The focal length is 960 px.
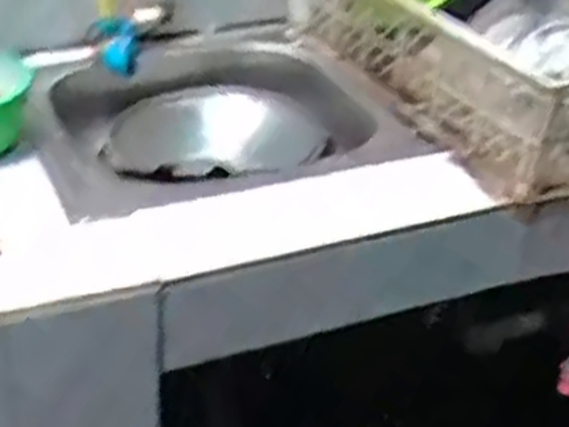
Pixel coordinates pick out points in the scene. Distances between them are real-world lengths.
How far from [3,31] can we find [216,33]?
30.5cm

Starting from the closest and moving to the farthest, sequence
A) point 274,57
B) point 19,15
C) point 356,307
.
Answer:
point 356,307
point 19,15
point 274,57

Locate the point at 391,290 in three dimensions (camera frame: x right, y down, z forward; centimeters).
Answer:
(10.4, 7.6, 94.9)

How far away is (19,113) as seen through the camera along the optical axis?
98.3cm

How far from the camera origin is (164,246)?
0.863 meters

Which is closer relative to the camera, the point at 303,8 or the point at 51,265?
the point at 51,265

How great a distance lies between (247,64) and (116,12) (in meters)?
0.223

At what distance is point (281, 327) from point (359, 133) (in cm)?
37.0

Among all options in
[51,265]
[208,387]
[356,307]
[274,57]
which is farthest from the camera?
[208,387]

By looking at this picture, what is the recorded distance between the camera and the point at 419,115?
112.0 centimetres

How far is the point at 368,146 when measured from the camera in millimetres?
1086

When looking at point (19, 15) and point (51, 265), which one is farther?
point (19, 15)

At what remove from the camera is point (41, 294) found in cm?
83.2

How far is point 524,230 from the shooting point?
0.975m

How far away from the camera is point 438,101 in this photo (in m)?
1.082

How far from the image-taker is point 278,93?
4.147 ft

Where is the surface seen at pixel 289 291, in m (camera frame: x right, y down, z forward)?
(0.004, 0.075, 0.912)

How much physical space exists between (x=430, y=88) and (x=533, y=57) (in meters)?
0.155

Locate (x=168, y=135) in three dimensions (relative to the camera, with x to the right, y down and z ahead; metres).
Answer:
(-0.147, -0.099, 1.204)

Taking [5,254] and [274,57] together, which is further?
[274,57]

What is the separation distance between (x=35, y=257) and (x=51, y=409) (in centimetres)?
15.5

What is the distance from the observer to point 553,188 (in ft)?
3.297

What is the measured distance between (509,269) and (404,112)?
0.246 meters
